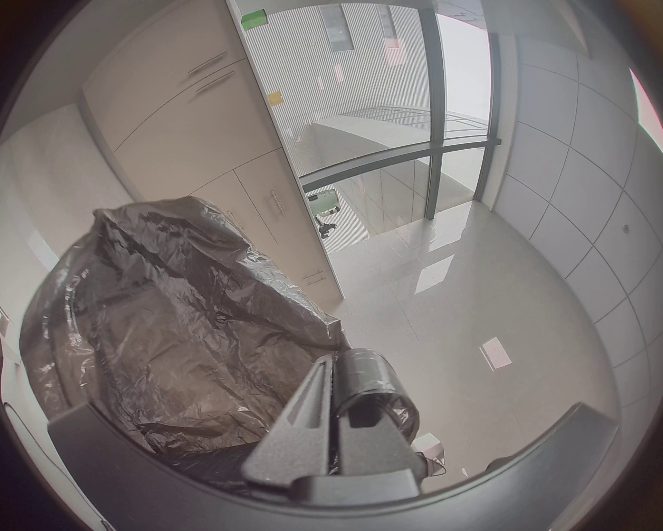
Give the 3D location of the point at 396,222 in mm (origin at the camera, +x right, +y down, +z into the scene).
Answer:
(716, -480, 1863)

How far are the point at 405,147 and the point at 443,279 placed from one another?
1163mm

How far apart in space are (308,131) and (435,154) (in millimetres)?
1043

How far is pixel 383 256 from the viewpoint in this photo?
1.717 metres

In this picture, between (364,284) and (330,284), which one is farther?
(364,284)

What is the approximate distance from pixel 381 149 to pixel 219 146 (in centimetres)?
120.3

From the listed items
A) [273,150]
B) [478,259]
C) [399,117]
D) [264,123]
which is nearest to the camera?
[264,123]

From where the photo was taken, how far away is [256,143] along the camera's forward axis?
579mm

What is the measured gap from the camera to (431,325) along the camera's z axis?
1198 millimetres

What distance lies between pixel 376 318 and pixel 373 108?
1.579 m

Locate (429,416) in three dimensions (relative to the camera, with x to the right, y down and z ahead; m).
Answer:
(0.618, 0.953, 0.831)

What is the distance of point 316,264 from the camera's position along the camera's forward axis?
114.7cm

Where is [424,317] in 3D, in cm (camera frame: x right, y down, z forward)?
(71.0, 39.9, 124.8)

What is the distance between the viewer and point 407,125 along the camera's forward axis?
113.8cm

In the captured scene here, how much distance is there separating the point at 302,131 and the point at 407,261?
1392 millimetres

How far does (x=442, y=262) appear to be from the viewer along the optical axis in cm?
149.9

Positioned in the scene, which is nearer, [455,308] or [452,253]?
[455,308]

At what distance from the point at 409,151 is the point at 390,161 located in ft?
0.679

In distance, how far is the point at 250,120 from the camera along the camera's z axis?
0.510 metres

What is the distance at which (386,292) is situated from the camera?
147.3 centimetres

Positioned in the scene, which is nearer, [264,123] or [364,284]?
[264,123]

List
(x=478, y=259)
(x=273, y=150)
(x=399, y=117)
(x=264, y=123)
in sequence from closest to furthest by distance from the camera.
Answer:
(x=264, y=123), (x=273, y=150), (x=399, y=117), (x=478, y=259)

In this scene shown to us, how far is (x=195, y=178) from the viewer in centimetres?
58.5
